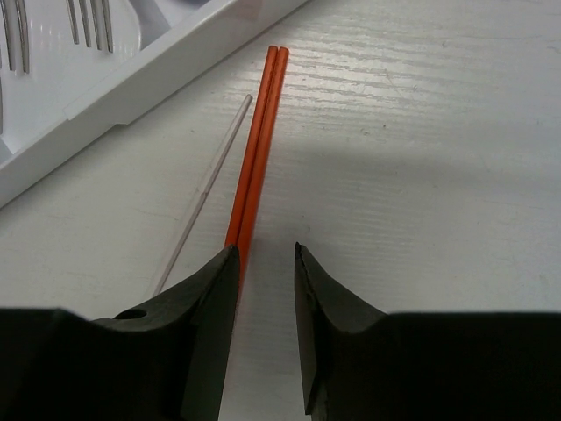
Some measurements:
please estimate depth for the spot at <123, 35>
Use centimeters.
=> 15.0 centimeters
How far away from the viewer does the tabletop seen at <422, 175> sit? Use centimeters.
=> 15.8 centimeters
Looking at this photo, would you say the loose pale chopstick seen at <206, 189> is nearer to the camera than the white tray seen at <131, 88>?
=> no
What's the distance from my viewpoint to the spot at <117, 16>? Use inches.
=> 5.8 inches
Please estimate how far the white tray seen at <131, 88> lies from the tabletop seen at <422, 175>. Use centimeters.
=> 12.8 centimeters
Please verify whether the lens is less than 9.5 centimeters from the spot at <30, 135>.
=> no
